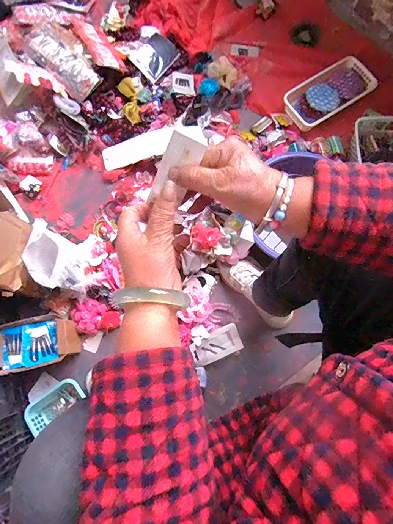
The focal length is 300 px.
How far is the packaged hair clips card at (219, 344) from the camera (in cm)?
73.9
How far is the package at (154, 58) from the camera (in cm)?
93.6
